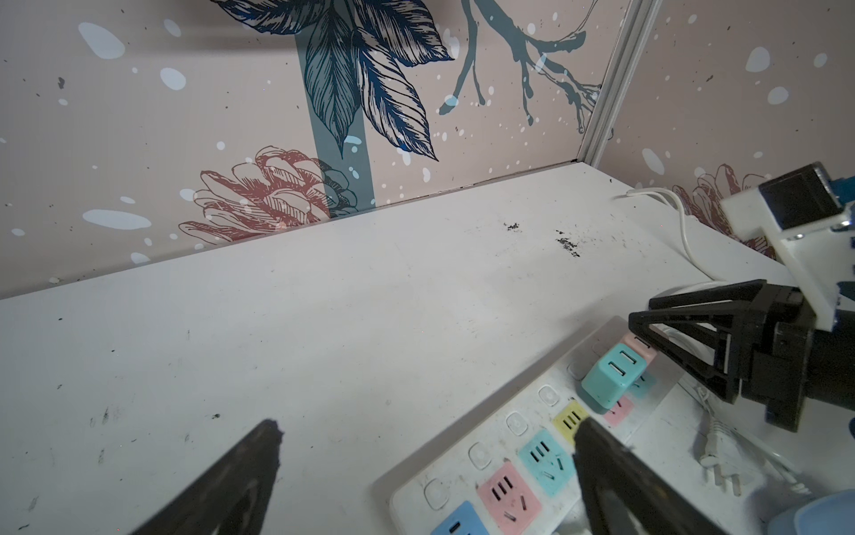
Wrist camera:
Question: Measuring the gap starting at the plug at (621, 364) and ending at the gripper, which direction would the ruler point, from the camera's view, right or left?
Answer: left

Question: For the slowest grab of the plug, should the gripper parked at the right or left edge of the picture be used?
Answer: left

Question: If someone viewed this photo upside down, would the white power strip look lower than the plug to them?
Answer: no

